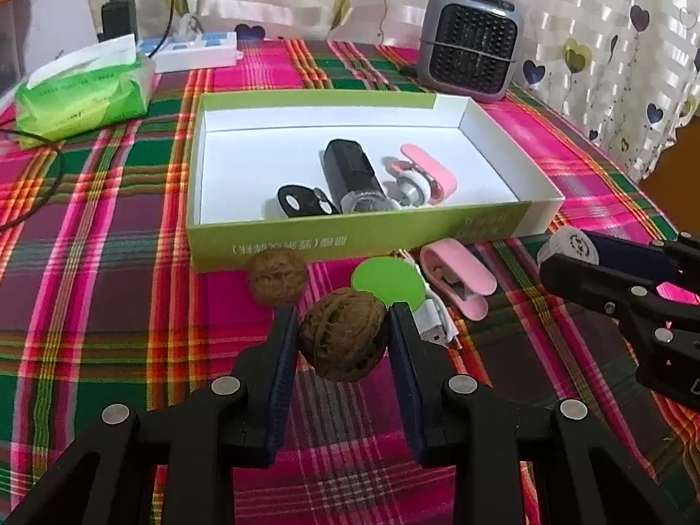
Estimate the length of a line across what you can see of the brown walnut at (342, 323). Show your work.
Actual size ≈ 3.0 cm
Endpoints: (340, 382), (344, 288)
Size in the image = √((344 - 340)² + (382 - 288)²) = 94 px
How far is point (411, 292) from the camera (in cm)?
16.0
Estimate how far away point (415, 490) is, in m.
0.12
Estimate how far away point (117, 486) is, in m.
0.04
